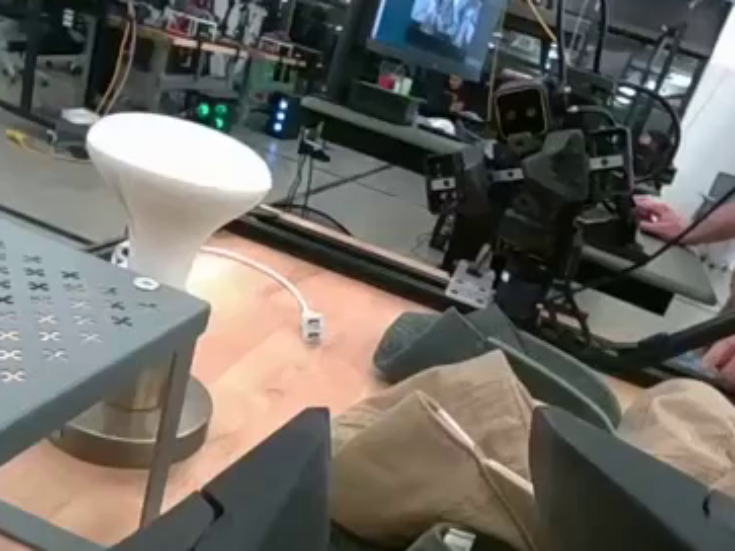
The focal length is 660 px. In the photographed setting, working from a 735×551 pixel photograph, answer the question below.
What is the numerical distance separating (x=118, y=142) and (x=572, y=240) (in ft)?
1.707

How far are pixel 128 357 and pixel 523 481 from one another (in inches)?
7.21

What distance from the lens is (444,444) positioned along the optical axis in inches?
11.15

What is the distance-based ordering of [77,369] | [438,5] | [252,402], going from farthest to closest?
[438,5] → [252,402] → [77,369]

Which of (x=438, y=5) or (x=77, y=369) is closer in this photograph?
(x=77, y=369)

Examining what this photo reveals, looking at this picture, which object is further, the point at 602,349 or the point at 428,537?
the point at 602,349

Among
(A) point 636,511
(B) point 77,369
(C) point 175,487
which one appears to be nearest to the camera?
(A) point 636,511

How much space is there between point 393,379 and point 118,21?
3.751 meters

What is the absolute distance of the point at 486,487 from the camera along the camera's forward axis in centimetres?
28.6

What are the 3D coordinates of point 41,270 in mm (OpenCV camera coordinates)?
(-112, -2, 225)

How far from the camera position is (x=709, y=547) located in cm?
6.1

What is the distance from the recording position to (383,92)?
123.8cm

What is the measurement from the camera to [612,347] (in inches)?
29.71

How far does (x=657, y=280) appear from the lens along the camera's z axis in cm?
107.8

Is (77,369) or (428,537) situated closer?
(77,369)

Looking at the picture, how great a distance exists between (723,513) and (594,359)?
71.4 centimetres

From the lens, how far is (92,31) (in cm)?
365.3

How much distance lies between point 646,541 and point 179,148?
297 mm

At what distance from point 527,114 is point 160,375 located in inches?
15.59

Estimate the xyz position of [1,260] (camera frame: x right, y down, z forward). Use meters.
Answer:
(-0.125, -0.005, 0.224)

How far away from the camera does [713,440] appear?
0.533 metres

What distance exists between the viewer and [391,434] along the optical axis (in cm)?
28.8

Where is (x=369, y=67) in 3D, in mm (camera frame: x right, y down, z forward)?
(4, -391, 1265)
